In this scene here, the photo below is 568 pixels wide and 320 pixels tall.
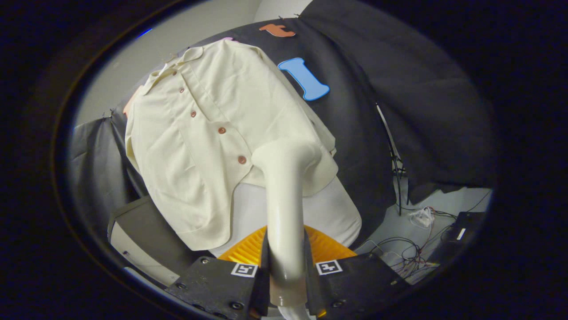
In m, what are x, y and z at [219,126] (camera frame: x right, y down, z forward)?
(-0.128, -0.084, 0.242)

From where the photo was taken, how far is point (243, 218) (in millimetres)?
250

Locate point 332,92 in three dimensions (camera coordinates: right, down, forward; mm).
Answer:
(215, -400, 591)

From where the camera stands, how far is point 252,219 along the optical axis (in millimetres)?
249

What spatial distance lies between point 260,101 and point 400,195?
127.2cm

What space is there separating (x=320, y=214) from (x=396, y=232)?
1143 mm

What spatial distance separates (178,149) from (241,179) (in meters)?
0.15

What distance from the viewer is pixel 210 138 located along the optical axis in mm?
237

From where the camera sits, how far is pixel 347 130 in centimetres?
61.8

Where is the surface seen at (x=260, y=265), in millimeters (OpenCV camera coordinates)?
(-18, 76, 74)

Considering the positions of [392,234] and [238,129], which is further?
[392,234]

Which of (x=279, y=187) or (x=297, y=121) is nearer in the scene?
(x=279, y=187)

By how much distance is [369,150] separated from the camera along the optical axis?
0.66 metres

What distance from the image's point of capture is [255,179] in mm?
253

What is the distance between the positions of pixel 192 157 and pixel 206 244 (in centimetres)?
21.2

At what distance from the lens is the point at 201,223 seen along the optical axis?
23.5 cm

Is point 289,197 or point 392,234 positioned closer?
point 289,197

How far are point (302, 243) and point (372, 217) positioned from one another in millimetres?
948

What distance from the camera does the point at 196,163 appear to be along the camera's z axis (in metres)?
0.24

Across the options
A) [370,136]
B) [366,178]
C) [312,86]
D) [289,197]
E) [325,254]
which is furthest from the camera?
[366,178]

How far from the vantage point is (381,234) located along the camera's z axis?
882mm

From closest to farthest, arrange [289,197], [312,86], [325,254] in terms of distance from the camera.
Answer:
1. [325,254]
2. [289,197]
3. [312,86]

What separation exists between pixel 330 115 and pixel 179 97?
593mm
